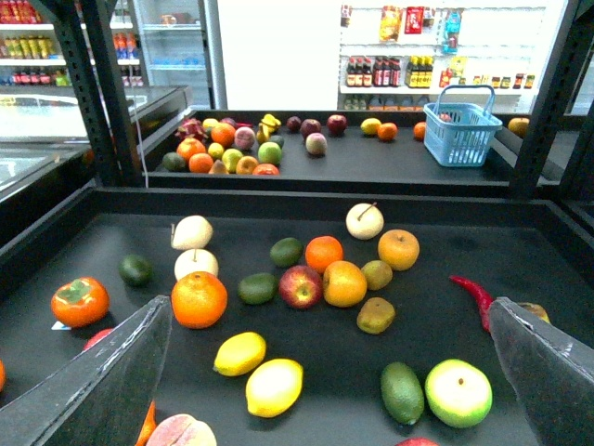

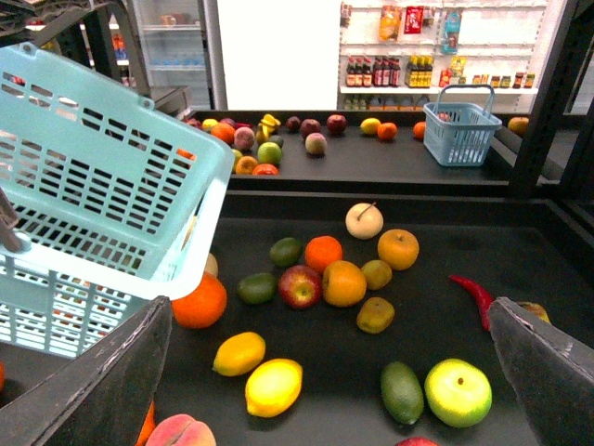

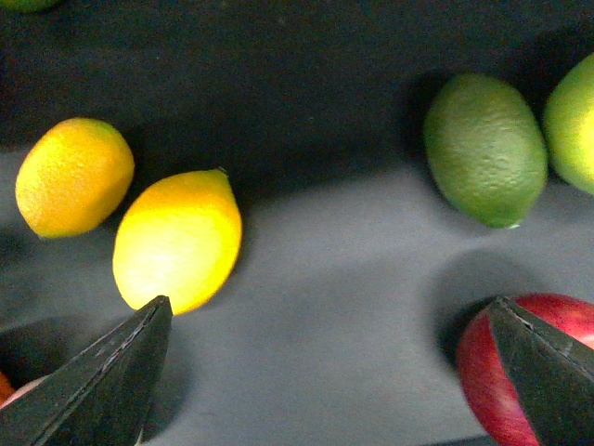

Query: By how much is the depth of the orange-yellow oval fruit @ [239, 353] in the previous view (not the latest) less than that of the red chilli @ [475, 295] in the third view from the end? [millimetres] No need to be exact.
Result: 155mm
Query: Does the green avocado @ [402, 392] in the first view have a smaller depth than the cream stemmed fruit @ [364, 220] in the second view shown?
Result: yes
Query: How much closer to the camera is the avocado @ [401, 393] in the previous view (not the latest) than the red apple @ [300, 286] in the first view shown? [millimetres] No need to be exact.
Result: 185mm
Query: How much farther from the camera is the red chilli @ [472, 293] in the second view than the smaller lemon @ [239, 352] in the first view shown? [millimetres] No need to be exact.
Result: 172mm
